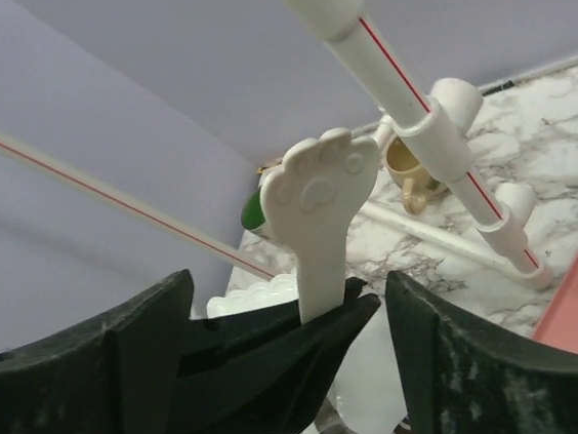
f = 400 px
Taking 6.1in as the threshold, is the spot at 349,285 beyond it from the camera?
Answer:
yes
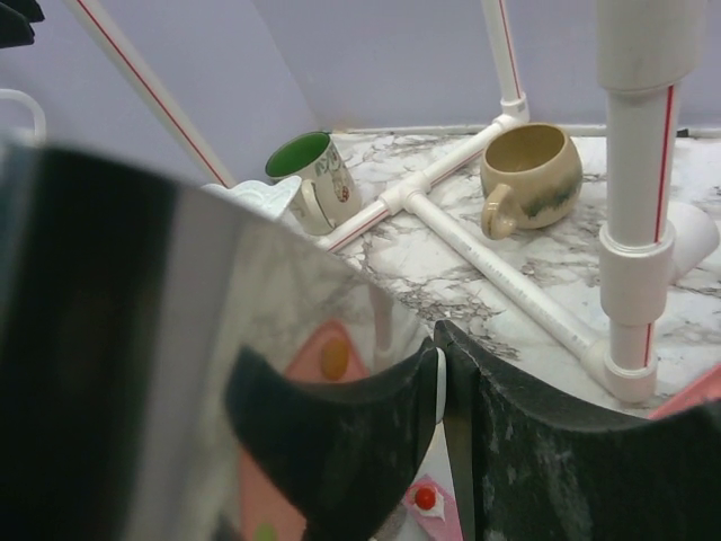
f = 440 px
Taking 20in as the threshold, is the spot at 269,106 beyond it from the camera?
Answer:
yes
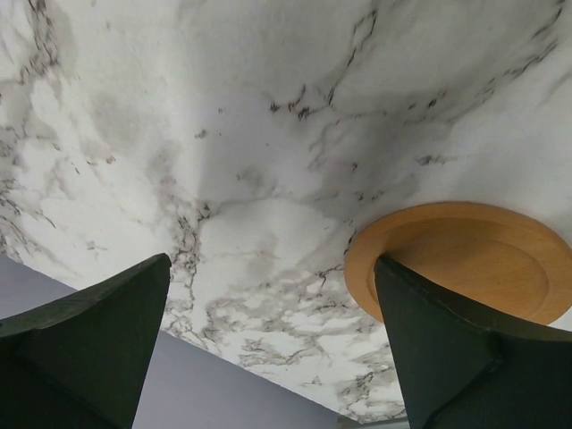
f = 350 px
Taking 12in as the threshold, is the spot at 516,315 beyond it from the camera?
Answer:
no
